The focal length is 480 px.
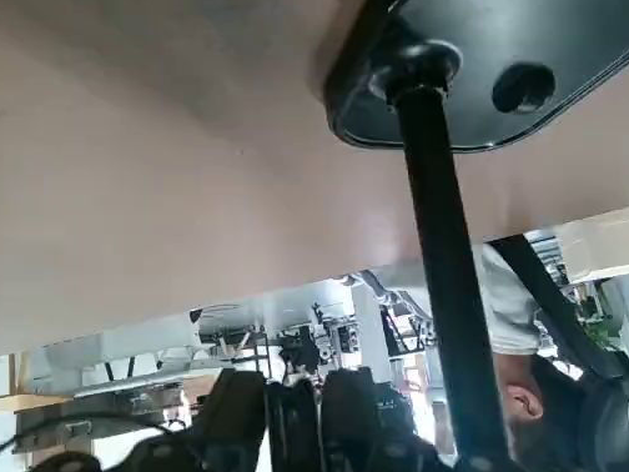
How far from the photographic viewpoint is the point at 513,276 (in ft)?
2.36

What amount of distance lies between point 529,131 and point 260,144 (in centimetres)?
14.7

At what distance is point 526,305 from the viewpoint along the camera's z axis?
0.75m

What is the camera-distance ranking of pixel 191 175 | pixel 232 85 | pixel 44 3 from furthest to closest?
pixel 191 175, pixel 232 85, pixel 44 3

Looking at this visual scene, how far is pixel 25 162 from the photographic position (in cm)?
25.1

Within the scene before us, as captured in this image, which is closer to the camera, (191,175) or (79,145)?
(79,145)

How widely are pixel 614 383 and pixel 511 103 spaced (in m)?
0.57

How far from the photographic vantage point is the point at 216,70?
0.20m

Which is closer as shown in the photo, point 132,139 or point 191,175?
point 132,139

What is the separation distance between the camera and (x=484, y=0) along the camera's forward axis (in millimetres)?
164

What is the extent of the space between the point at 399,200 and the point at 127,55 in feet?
0.82

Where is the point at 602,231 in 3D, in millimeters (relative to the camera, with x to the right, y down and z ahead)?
(1181, -18, 1939)

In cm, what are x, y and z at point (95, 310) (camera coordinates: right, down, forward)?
(-27.4, 9.3, 60.8)

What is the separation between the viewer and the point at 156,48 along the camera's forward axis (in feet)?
0.61

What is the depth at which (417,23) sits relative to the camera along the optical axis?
17.0 cm

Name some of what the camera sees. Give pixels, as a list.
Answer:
- phone [296, 466]

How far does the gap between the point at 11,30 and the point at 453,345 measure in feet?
0.62

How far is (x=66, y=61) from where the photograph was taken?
186 millimetres
